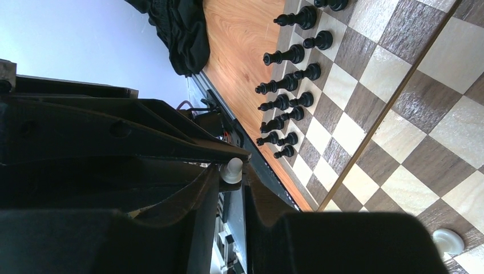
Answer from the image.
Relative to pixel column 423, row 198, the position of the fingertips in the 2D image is higher.
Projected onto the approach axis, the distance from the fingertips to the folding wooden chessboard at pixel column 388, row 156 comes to 2.5 cm.
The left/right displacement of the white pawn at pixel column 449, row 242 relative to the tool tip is 13.9 cm to the right.
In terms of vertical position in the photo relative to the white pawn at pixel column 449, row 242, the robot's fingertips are further up.
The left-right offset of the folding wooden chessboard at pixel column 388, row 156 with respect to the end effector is 11.7 cm to the right.
